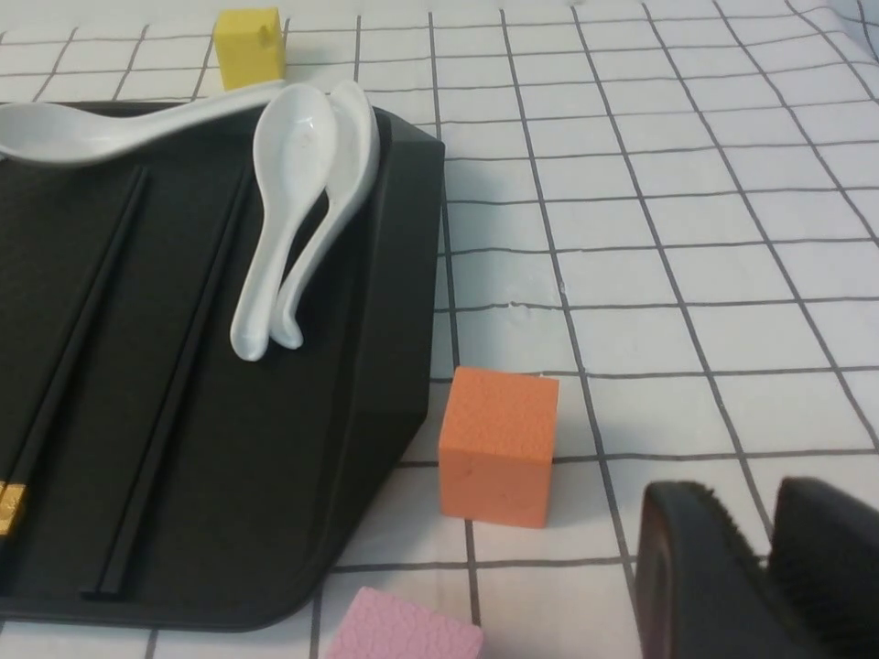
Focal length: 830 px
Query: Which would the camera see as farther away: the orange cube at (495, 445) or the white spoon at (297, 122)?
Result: The white spoon.
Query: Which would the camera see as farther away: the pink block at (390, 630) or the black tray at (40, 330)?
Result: The black tray.
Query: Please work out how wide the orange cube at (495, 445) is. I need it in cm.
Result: About 3.1 centimeters.
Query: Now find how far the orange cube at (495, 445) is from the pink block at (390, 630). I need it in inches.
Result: About 2.3 inches.
